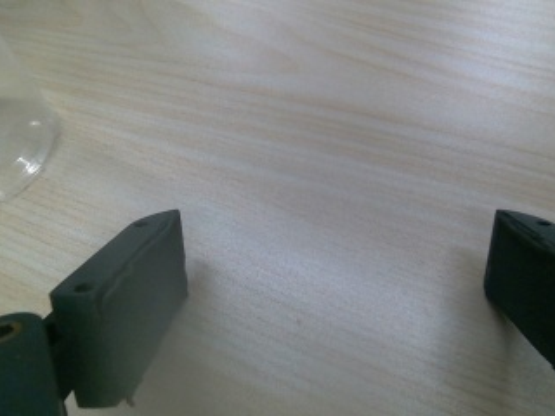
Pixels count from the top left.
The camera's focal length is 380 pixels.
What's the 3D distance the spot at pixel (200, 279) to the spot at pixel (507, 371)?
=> 3.3 inches
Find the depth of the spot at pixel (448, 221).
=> 4.4 inches
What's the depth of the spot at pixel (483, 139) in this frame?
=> 4.9 inches
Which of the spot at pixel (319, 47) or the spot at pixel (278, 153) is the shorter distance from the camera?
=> the spot at pixel (278, 153)
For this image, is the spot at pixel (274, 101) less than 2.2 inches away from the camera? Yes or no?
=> no
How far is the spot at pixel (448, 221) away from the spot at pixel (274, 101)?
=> 2.9 inches
